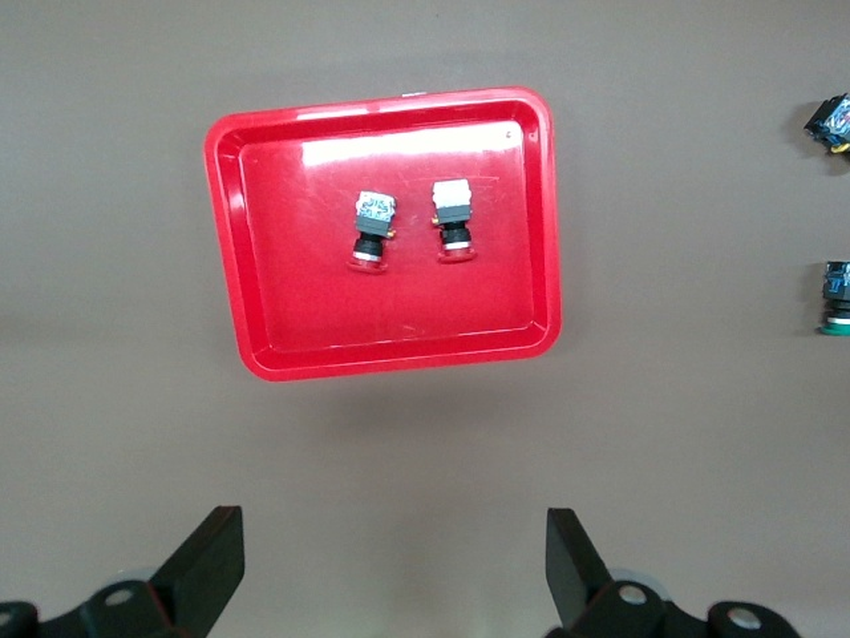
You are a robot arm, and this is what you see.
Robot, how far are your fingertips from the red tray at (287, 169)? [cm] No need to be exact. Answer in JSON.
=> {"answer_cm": 43}
